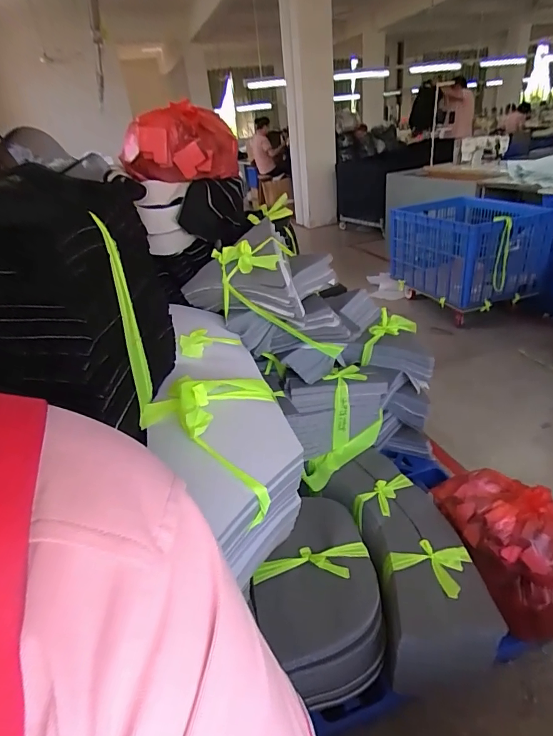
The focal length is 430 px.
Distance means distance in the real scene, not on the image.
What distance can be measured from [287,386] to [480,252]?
5.488 ft

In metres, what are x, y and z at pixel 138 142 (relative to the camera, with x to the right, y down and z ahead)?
(-0.407, -0.667, 1.264)

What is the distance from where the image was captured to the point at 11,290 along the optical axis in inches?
19.28

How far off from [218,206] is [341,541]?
41.72 inches

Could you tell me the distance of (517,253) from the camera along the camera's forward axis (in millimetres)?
2440

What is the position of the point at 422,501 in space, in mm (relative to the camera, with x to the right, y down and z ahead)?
(370, 339, 1087)

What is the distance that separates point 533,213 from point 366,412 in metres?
1.85

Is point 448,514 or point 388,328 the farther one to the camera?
point 388,328

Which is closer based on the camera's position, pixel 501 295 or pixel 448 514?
pixel 448 514

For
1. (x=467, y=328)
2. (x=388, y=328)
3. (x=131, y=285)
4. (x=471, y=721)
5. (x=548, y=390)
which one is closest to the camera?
(x=131, y=285)

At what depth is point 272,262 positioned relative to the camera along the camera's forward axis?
107.3 centimetres

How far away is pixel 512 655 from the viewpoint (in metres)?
1.03

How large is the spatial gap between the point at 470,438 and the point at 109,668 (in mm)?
2086

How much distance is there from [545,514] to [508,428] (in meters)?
1.12

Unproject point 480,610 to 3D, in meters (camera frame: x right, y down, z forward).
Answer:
(0.395, 0.470, 0.829)

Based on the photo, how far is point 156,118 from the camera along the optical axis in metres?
1.28

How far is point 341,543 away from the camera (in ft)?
3.28

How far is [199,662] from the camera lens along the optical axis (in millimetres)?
156

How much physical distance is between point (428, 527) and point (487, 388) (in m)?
1.33

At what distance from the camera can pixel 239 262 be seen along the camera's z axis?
1100 mm

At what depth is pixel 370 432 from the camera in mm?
1291

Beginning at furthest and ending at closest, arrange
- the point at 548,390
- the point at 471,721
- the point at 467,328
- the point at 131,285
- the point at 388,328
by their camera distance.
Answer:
the point at 467,328 > the point at 548,390 > the point at 388,328 > the point at 471,721 > the point at 131,285
